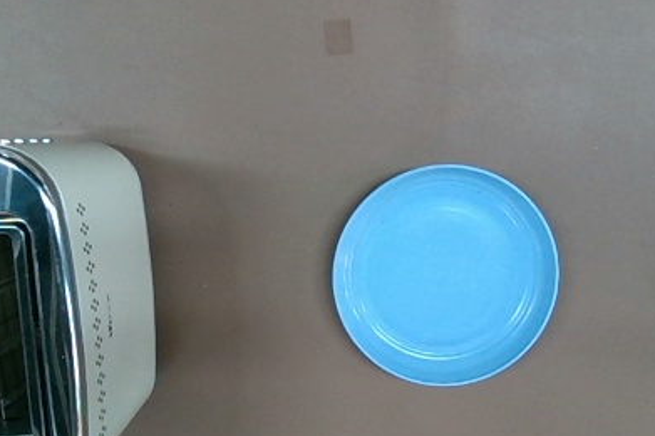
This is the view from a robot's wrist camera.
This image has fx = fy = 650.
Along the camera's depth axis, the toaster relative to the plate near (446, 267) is closer.
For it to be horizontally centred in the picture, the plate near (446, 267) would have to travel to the left.
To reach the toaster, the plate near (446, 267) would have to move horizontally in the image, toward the left.
